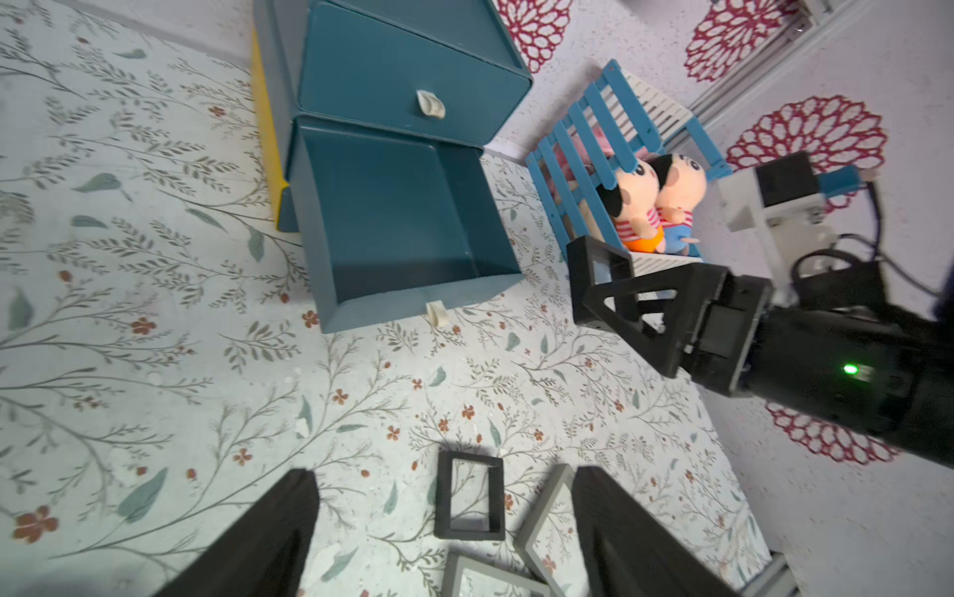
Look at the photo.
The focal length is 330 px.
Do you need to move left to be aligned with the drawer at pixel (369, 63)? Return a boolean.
True
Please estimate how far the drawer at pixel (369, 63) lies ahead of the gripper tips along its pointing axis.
Approximately 21.1 cm.
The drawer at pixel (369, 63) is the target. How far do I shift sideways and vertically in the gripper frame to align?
Left: 5.8 cm, up: 11.8 cm.
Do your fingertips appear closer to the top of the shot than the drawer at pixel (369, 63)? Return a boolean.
False.
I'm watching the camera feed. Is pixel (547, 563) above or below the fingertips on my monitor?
Below.
